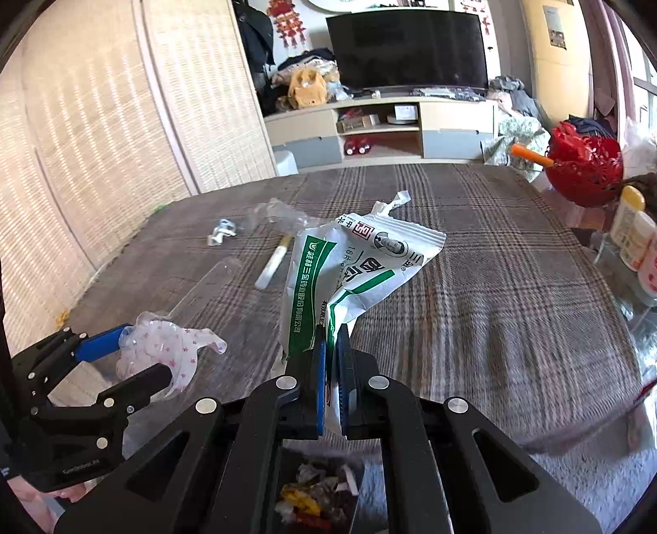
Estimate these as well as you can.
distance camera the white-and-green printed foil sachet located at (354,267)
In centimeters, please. About 11.2cm
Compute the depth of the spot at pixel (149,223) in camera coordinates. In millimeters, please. About 606mm
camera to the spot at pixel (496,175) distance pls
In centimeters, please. About 41.6cm
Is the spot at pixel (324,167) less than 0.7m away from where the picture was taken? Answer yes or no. No
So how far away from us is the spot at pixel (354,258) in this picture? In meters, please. About 0.113m
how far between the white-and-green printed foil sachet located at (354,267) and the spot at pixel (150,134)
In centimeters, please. About 85.9cm
